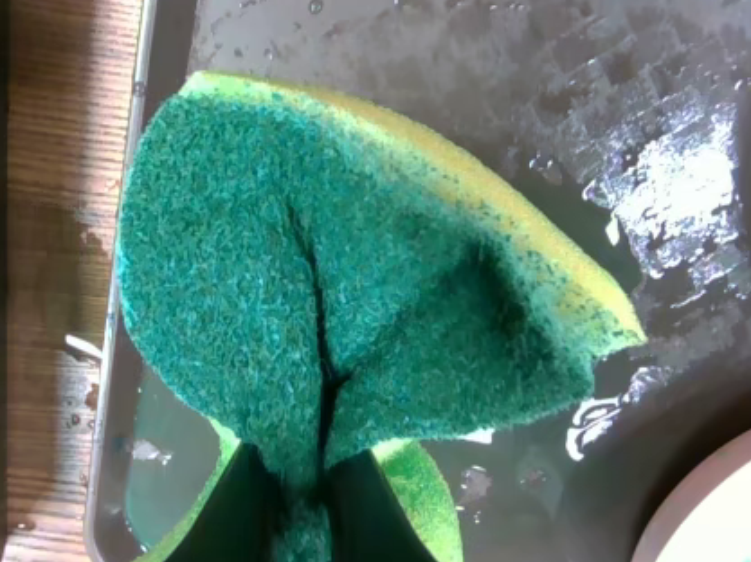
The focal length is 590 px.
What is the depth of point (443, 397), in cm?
7.8
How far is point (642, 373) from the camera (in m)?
0.233
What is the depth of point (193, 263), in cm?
8.2
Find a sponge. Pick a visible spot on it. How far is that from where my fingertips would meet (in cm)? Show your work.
Where the fingertips would meet: at (299, 451), depth ≈ 9.5 cm
Sponge: at (343, 280), depth ≈ 8.1 cm
Forward = object depth − fingertip depth = 8.1 − 9.5 = -1.4 cm
Right of the fingertips ≈ 0.6 cm
Down from the fingertips ≈ -2.9 cm
Straight-line distance = √(forward² + right² + down²) = √((-1.4)² + 0.6² + (-2.9)²) = 3.3 cm
